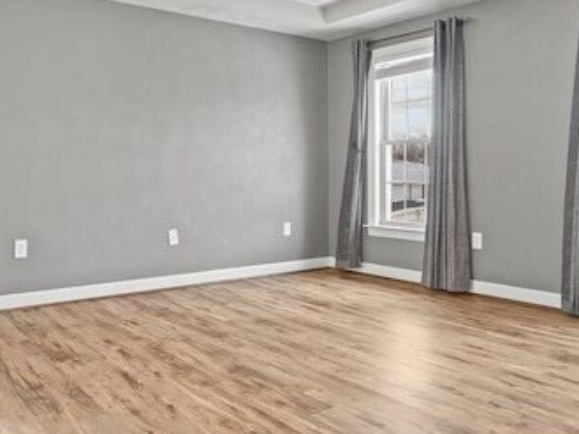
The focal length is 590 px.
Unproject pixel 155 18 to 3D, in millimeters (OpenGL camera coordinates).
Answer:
(-1171, 1738, -5005)

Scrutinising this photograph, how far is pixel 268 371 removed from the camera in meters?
3.06

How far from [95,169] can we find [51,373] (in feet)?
7.10

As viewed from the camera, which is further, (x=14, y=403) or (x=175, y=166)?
(x=175, y=166)

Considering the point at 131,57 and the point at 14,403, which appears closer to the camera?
the point at 14,403

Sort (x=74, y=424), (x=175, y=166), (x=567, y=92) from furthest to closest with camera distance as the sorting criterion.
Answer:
(x=175, y=166) → (x=567, y=92) → (x=74, y=424)

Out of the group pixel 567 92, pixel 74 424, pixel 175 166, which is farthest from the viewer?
pixel 175 166

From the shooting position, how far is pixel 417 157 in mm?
5721

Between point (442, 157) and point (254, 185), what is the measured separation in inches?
71.0

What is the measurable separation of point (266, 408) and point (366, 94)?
4.01 metres

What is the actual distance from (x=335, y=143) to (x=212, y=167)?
5.04 feet

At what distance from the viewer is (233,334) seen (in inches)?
148

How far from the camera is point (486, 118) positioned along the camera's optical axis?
16.1ft

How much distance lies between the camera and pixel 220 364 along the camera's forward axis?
10.4 ft

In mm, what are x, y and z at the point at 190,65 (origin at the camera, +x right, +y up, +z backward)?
(-901, 1380, -5260)

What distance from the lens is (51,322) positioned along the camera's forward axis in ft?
13.1

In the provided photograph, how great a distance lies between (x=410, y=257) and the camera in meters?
5.63

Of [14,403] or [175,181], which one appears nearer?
[14,403]

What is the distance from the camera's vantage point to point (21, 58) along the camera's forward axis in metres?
4.30

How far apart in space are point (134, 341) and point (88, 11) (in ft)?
8.96

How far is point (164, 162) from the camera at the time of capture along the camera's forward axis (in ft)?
16.9

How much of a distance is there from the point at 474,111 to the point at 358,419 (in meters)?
3.30

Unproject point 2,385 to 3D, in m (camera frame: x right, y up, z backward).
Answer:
(-1.37, -0.80, -2.79)
